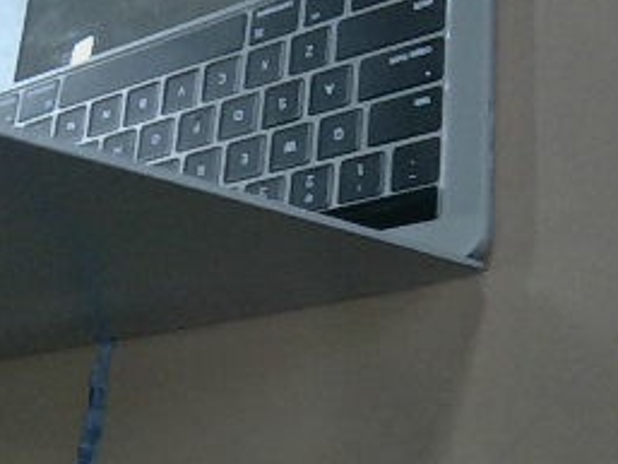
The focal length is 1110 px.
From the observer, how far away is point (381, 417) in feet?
1.093

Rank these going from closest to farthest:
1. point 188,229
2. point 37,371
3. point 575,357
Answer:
point 188,229 → point 575,357 → point 37,371

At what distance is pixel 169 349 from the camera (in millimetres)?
390

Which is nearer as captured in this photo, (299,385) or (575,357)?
(575,357)

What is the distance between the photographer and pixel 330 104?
385 mm

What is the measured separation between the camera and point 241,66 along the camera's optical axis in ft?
1.369

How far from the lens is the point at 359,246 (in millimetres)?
274

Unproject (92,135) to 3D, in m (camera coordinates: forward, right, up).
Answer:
(0.448, -0.087, 0.038)

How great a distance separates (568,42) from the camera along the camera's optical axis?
0.356 meters

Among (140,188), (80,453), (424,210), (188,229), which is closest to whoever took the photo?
(140,188)

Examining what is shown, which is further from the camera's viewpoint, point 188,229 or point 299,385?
point 299,385

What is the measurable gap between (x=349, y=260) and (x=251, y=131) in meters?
0.123

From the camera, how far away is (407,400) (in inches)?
13.04

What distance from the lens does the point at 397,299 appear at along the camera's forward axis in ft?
1.141

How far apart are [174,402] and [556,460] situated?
0.137m

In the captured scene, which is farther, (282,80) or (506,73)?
(282,80)

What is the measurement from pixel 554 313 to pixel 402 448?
5.8 cm

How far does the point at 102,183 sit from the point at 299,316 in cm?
18.0

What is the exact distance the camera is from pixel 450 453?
316mm

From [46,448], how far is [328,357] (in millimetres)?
121

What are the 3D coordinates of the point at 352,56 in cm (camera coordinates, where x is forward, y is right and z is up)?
(39.0, 1.4, 5.9)

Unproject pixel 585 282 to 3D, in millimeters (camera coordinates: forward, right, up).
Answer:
(318, 77, -15)

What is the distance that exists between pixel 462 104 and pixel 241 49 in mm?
102
